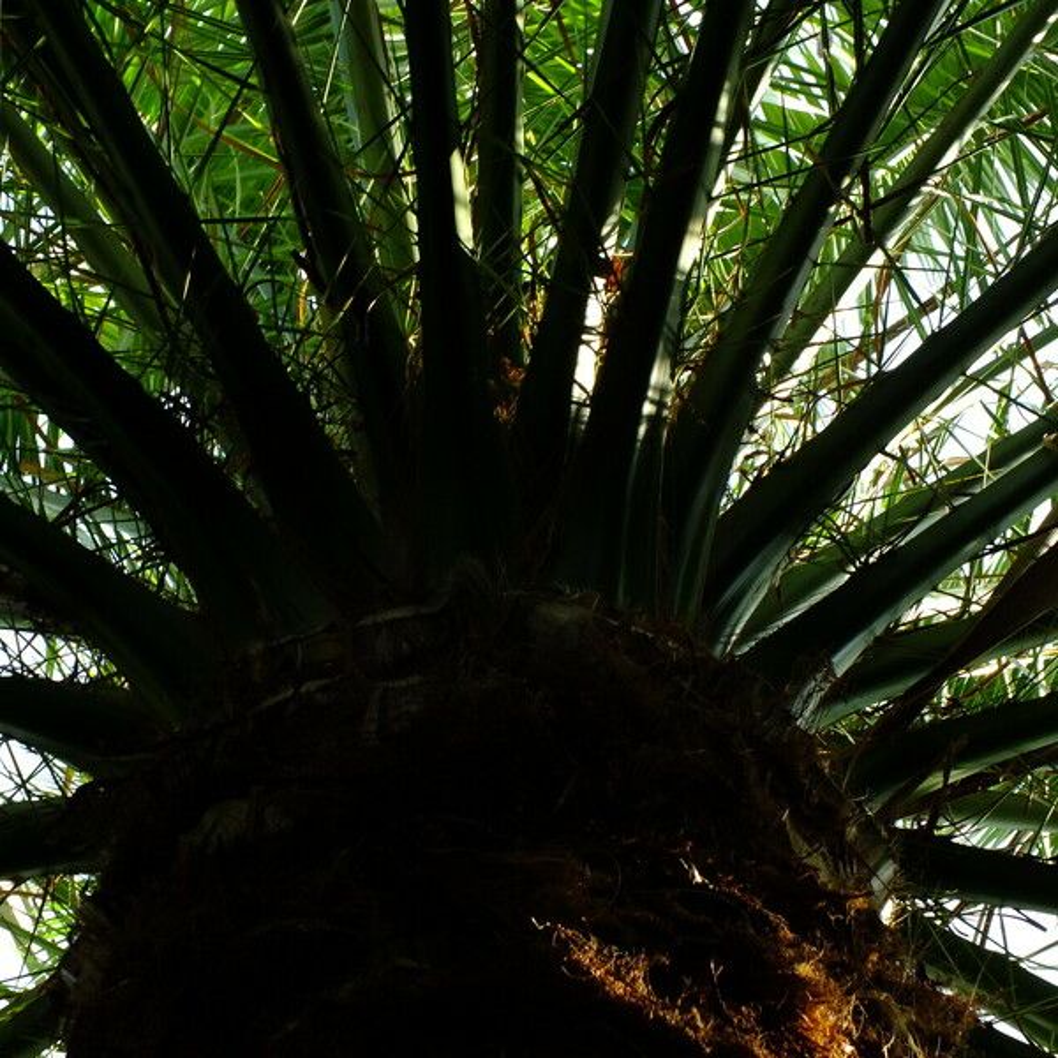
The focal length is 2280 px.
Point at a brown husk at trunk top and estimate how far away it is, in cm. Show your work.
Pixel: (491, 863)
Edges: (110, 856), (864, 884)
Apparent size = √((864 - 110)² + (884 - 856)²) = 755 px
True size ≈ 62.0 cm
Distance = focal length × true size / apparent size = 2280 × 62.0 / 755 = 187.2 cm
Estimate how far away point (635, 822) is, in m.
1.89
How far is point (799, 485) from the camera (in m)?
2.42
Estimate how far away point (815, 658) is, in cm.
236.9
